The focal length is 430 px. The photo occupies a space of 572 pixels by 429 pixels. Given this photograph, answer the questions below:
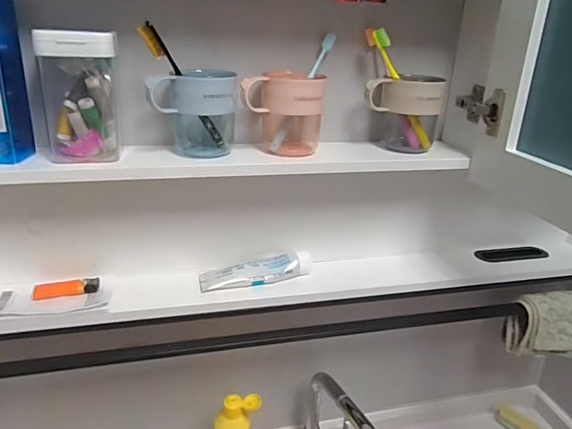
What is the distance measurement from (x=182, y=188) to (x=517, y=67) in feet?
1.533

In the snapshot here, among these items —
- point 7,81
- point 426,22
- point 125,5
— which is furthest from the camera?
point 426,22

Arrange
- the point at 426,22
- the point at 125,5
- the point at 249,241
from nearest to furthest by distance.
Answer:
the point at 125,5
the point at 426,22
the point at 249,241

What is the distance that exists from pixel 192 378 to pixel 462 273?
0.531m

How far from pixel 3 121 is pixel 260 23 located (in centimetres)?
34.3

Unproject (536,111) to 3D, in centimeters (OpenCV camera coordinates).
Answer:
(41.3, -17.3, 72.1)

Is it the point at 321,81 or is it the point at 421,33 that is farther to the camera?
the point at 421,33

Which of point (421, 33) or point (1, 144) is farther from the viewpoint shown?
point (421, 33)

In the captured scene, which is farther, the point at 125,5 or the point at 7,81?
the point at 125,5

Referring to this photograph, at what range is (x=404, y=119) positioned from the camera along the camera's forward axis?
60.5 cm

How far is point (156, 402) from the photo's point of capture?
84.2 cm

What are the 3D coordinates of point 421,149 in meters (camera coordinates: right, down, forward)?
(0.193, -0.095, 0.621)

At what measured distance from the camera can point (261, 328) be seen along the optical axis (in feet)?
2.578

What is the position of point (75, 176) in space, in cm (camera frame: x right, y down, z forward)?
(-25.7, -4.8, 52.1)

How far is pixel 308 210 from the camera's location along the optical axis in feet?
2.432

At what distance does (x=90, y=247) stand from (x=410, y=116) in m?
0.485

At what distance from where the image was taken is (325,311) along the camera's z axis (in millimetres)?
806

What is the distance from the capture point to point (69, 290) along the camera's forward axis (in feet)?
1.914

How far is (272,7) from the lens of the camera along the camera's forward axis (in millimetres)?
571

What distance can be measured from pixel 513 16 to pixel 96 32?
0.487m

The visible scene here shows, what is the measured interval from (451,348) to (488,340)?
8.8cm

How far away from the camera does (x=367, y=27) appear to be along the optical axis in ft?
1.956

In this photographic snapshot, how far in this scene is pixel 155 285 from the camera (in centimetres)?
62.7
